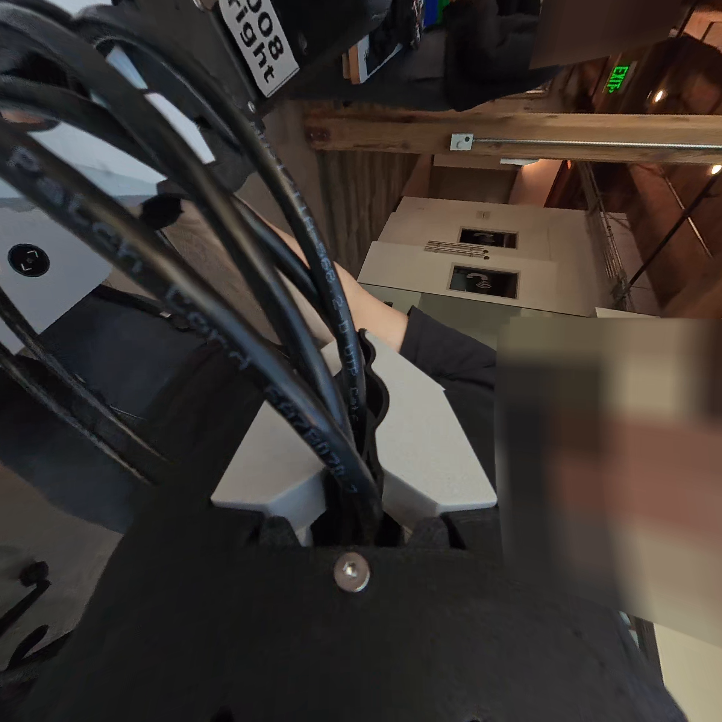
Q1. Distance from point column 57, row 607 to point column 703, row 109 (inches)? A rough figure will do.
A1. 259

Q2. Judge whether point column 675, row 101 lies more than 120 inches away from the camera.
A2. Yes.

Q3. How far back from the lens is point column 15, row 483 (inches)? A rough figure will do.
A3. 38

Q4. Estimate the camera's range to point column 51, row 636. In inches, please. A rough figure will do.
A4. 46

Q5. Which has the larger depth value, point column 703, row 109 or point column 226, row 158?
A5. point column 703, row 109

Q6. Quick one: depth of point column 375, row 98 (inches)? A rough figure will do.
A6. 63

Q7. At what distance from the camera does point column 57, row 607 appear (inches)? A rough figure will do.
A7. 46

